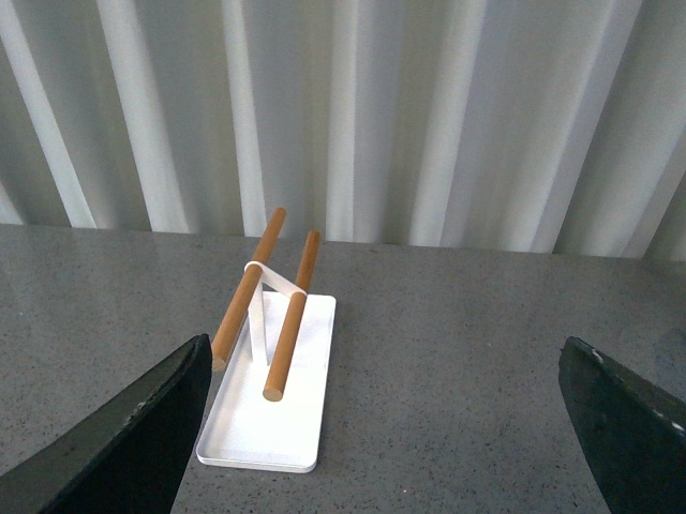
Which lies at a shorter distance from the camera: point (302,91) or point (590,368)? Point (590,368) is closer.
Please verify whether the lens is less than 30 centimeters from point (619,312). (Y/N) N
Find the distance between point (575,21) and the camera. About 53.4 centimeters from the camera.
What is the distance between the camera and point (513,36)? Estimated at 55.1 centimeters.
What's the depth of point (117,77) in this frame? Approximately 59.0 centimeters.
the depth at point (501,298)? 60.2 centimeters.
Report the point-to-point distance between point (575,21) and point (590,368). 60.2 centimeters or so.
